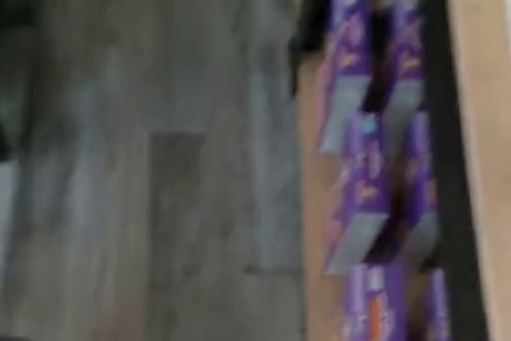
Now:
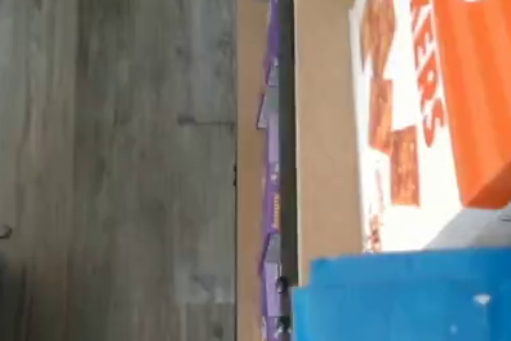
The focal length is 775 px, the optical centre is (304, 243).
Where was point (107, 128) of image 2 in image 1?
[178, 280]
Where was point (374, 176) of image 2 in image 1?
out of view
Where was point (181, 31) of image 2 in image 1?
[246, 187]
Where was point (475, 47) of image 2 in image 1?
out of view
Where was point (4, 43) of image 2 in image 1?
[80, 202]
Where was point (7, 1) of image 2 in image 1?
[83, 163]
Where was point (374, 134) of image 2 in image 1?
out of view
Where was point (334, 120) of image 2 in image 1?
out of view
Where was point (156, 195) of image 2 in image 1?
out of view
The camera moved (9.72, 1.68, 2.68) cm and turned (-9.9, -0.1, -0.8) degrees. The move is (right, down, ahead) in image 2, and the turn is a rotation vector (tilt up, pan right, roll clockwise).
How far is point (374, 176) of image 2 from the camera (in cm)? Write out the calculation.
Match in image 1: out of view, so can't triangulate
Depth by eye ~ 31.5 cm
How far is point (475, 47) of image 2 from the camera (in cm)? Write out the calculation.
Match in image 1: out of view, so can't triangulate
Depth by eye ~ 19.9 cm
